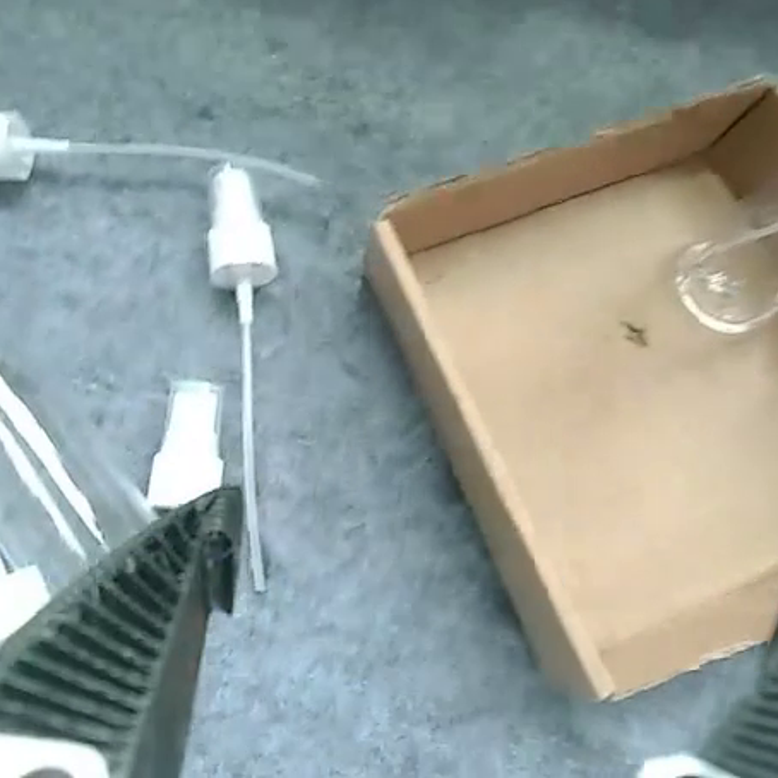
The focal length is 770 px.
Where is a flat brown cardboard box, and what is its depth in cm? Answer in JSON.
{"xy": [562, 401], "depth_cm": 27.4}
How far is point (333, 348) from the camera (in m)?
0.278
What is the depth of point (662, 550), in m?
0.260
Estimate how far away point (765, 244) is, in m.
0.240
